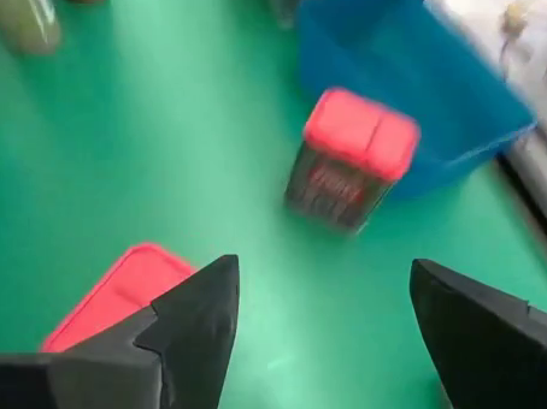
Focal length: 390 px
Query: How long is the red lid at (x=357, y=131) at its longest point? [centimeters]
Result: 6.4 centimeters
